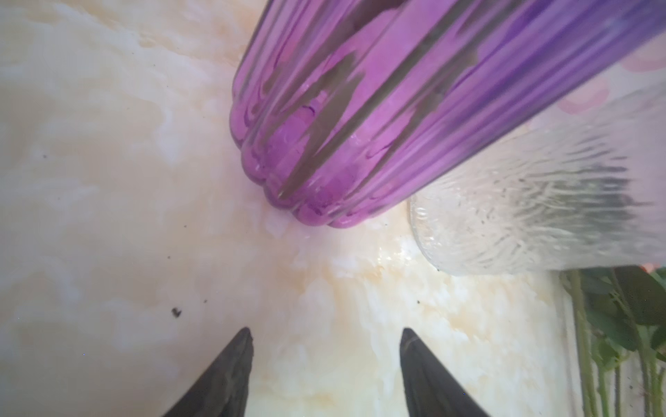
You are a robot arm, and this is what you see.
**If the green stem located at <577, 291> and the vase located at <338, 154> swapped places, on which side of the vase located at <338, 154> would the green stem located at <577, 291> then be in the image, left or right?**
left

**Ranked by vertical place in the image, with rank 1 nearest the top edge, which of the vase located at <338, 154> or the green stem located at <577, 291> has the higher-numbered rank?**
the green stem

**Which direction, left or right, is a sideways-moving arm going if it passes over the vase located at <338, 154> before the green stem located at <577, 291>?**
right

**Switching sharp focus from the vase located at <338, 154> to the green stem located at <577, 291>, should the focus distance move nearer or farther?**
farther

